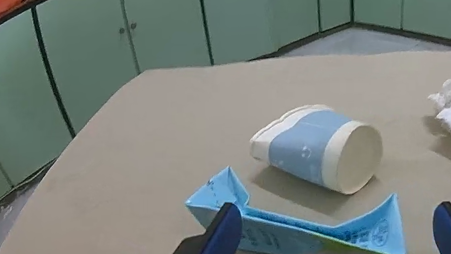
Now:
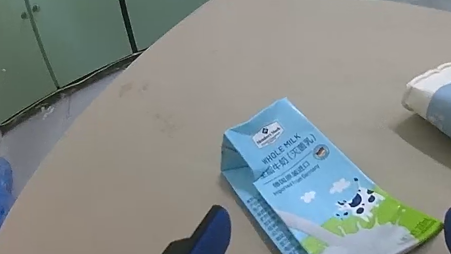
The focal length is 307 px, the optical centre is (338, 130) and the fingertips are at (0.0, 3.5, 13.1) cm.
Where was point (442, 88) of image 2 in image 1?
[279, 135]
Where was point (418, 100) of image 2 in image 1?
[261, 151]
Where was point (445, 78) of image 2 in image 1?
[285, 125]
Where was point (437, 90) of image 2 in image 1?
[274, 138]
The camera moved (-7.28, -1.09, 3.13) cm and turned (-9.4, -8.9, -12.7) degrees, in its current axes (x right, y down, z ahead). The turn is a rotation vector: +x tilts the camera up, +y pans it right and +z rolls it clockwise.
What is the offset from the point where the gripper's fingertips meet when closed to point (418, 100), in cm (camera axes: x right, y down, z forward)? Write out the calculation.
In image 1: (261, 151)
Lens distortion: small
Corrected for the turn = (261, 151) rotated by (9.4, 8.9, 12.7) degrees = (312, 89)
Parallax in x = 312 − 418 = -106 px
Pixels from centre = 312 − 338 = -26 px
Depth = (focal length × move right − pixels from centre × move ahead) / parallax = (307 × (-7.28) − (-26) × 3.13) / (-106) = (-2234.96 − (-81.38)) / (-106) = -2153.58 / (-106) = 20.3 cm
Right of the camera = (x − centre x) × depth / focal length = (418 − 338) × 20.3 / 307 = 5.3 cm
Down from the camera = (y − centre y) × depth / focal length = (100 − 130) × 20.3 / 307 = -2.0 cm
From the fingertips = (right, down, depth) − fingertips = (5.3, -2.0, 20.3) − (0.0, 3.5, 13.1) = (5.3, -5.5, 7.2) cm
Would the fingertips close on that exact spot? no
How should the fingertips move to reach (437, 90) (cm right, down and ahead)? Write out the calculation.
In image 1: (274, 138)
Lens distortion: small
Corrected for the turn = (274, 138) rotated by (9.4, 8.9, 12.7) degrees = (327, 79)
Parallax in x = 327 − 437 = -110 px
Pixels from centre = 327 − 338 = -11 px
Depth = (focal length × move right − pixels from centre × move ahead) / parallax = (307 × (-7.28) − (-11) × 3.13) / (-110) = (-2234.96 − (-34.43)) / (-110) = -2200.53 / (-110) = 20.0 cm
Right of the camera ≈ 6.7 cm
Down from the camera ≈ -2.7 cm
From the fingertips = (right, down, depth) − fingertips = (6.7, -2.7, 20.0) − (0.0, 3.5, 13.1) = (6.7, -6.2, 6.9) cm
Would the fingertips close on that exact spot? no
